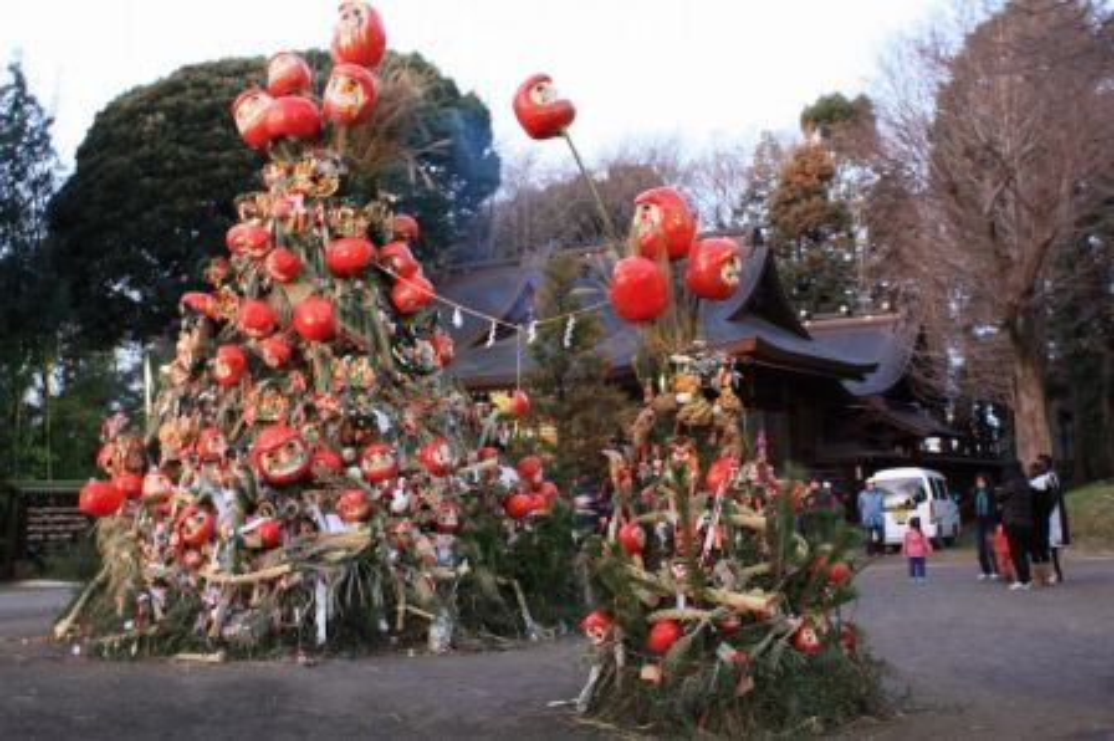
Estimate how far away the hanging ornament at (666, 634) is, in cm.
680.9
